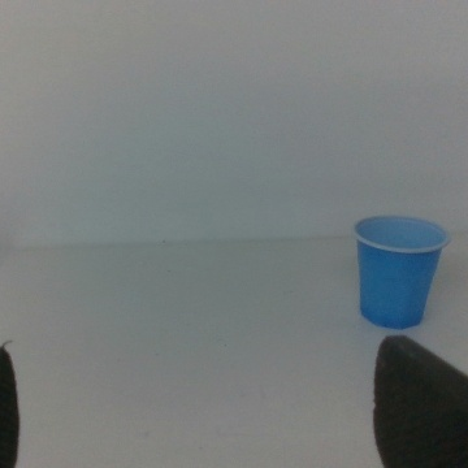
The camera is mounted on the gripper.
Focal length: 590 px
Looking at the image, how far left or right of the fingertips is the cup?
16.7 cm right, approximately.
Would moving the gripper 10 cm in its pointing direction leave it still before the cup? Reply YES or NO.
YES.
